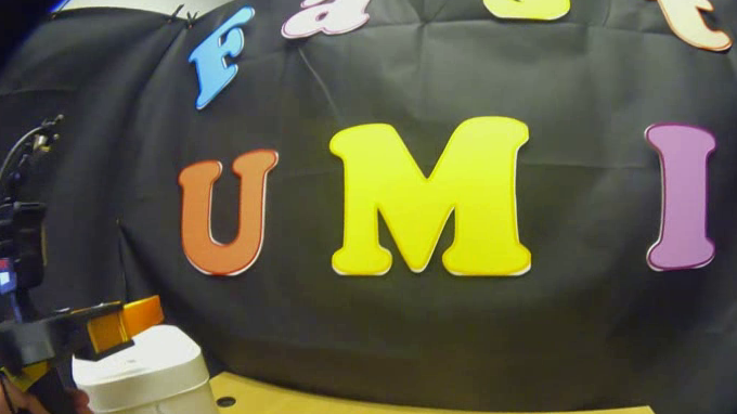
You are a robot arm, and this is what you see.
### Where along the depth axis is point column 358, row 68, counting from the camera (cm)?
It's roughly 70.5 centimetres from the lens.

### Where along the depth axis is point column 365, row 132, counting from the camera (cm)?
It's roughly 65.2 centimetres from the lens.

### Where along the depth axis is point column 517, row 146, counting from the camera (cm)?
It's roughly 54.3 centimetres from the lens.

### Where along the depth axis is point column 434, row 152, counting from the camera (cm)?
It's roughly 60.5 centimetres from the lens.

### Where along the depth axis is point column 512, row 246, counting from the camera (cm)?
It's roughly 52.3 centimetres from the lens.

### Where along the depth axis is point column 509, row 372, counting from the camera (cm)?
It's roughly 52.7 centimetres from the lens.

